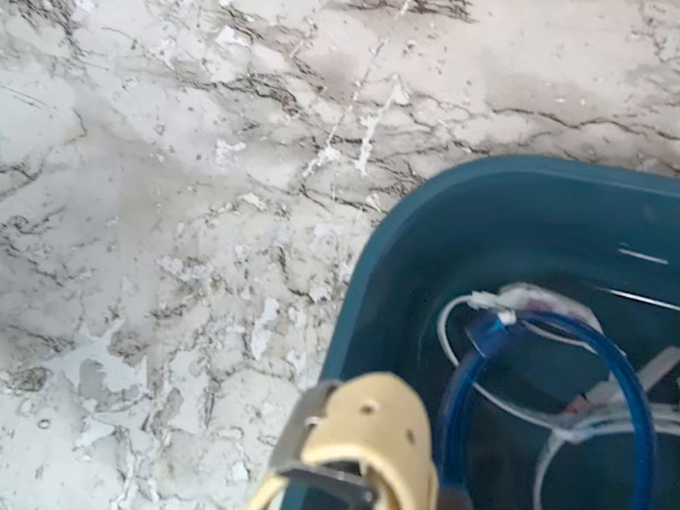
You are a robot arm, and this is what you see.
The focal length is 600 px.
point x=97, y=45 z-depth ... 12.3 inches
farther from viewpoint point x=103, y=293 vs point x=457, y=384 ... Point x=103, y=293
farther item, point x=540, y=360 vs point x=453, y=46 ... Point x=453, y=46
